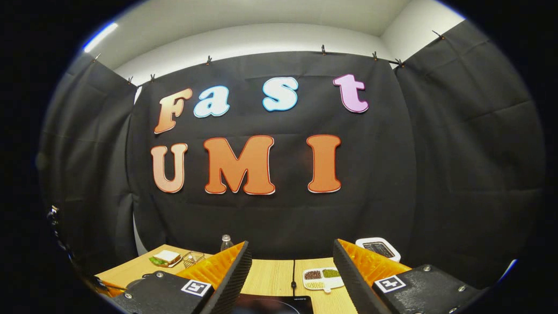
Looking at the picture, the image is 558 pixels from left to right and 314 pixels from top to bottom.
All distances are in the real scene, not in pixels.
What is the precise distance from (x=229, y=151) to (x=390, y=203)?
87.6 centimetres

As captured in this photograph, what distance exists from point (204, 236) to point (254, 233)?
0.924ft

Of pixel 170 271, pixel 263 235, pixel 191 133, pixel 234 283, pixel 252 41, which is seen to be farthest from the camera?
pixel 252 41

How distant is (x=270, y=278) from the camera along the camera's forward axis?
0.500 meters

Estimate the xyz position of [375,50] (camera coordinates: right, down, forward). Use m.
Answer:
(0.750, -1.002, 0.959)

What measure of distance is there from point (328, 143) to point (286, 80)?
0.449 metres

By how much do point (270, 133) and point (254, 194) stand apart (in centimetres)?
33.0

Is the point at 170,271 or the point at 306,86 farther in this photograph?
the point at 306,86

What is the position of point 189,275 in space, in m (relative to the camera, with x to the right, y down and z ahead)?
(-0.059, 0.081, 0.071)

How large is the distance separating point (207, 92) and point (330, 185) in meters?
0.881

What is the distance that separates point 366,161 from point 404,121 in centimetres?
40.7

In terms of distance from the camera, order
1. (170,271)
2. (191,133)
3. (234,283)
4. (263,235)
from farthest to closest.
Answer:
1. (191,133)
2. (263,235)
3. (170,271)
4. (234,283)

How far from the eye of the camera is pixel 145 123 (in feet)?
2.698

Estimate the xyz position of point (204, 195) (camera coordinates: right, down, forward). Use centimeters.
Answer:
(-37.4, 21.2, 78.0)

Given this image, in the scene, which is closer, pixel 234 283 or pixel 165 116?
pixel 234 283

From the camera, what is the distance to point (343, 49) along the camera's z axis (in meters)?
0.965

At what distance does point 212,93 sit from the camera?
2.829 ft

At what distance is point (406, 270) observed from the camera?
58 mm

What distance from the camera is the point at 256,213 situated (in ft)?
2.480

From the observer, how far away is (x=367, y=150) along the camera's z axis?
0.774 meters

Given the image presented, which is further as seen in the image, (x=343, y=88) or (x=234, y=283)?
(x=343, y=88)

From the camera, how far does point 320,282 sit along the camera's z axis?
0.428m

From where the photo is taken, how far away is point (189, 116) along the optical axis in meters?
0.841
